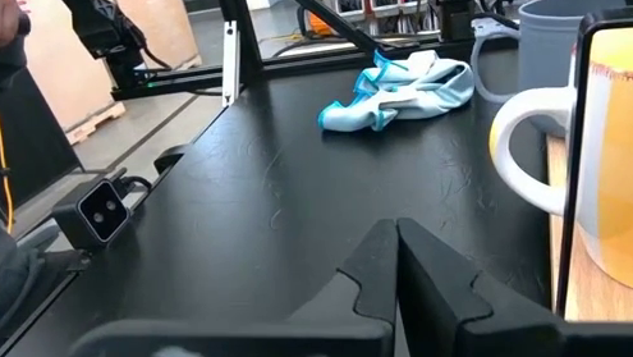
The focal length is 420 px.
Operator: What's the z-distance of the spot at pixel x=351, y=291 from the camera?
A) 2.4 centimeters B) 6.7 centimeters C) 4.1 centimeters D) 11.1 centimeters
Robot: B
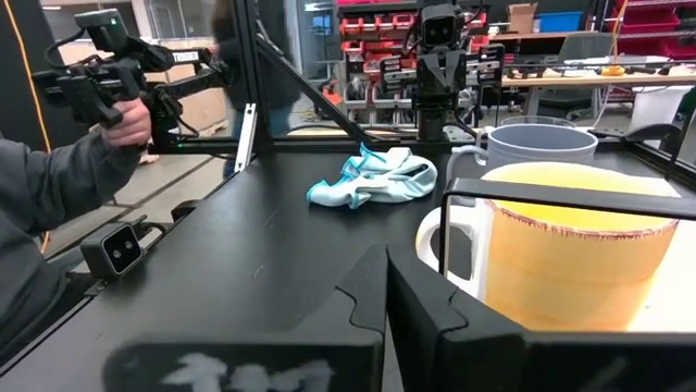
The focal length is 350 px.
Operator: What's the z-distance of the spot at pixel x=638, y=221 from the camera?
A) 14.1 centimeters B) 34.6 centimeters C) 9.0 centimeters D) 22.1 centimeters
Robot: A
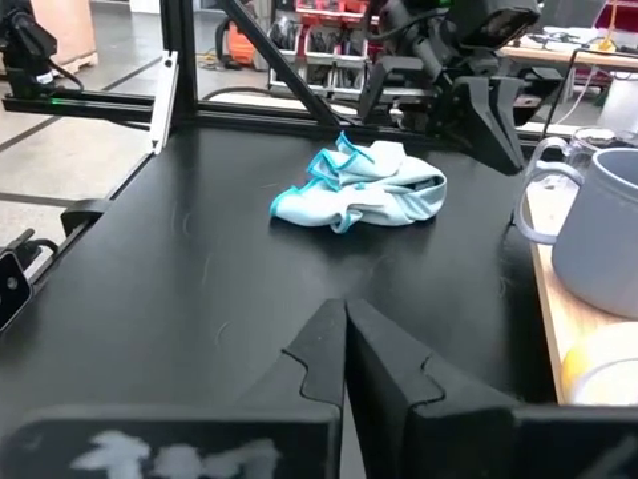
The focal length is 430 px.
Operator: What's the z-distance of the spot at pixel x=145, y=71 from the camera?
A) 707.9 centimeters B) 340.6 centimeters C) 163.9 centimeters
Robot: B
